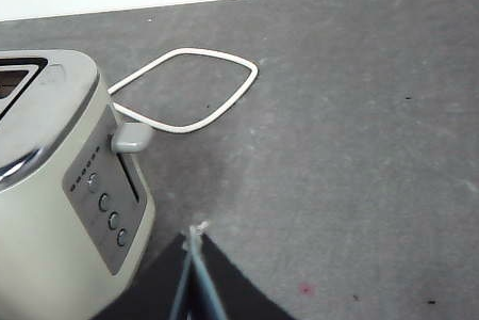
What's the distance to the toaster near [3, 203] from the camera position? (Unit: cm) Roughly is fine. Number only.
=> 28
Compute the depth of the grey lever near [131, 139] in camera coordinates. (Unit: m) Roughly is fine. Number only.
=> 0.35
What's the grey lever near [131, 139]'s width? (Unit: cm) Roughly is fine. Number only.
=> 3
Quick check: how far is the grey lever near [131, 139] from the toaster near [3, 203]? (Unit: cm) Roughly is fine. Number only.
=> 10
